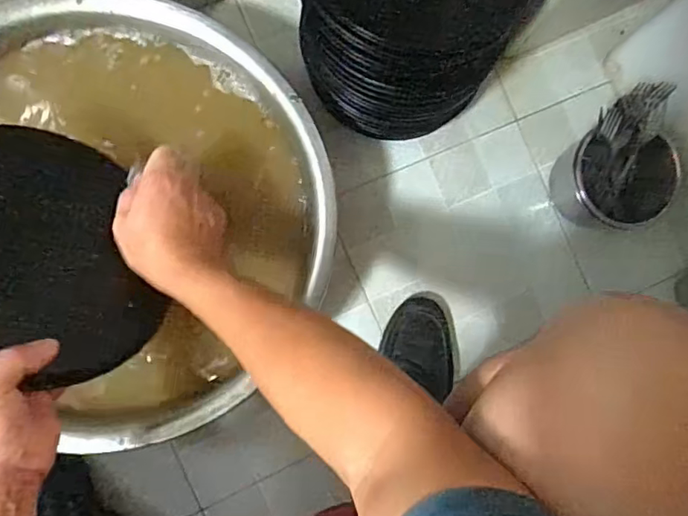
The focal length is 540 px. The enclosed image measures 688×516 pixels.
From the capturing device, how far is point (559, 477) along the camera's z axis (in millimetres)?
310

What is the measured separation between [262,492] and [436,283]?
34.8 centimetres

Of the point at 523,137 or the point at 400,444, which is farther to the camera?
the point at 523,137

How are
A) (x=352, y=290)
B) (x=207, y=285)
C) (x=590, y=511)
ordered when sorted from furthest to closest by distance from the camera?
(x=352, y=290) > (x=207, y=285) > (x=590, y=511)

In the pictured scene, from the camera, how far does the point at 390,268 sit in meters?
0.742

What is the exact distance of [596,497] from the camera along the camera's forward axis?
1.004 ft

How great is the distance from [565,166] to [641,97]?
146 mm

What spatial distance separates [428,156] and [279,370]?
0.452 meters

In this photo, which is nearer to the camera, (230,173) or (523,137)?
(230,173)

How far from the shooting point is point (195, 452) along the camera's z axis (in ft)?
2.323

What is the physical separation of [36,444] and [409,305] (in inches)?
17.89

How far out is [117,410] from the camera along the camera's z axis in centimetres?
56.1

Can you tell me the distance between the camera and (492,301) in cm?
73.1

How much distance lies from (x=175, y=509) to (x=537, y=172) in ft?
2.171

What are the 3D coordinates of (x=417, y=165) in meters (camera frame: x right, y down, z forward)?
(0.102, -0.128, 0.748)

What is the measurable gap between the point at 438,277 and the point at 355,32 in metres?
0.332

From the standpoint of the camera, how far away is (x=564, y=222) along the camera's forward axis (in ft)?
2.496

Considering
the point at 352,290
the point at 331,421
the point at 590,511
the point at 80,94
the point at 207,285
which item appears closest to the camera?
the point at 590,511

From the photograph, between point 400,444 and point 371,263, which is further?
point 371,263

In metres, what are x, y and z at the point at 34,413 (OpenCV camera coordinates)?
(-0.225, 0.114, 0.413)

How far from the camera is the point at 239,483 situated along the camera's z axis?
2.286 ft

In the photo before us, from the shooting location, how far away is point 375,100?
702mm

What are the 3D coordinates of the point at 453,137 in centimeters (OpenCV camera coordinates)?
(15.5, -17.0, 76.1)
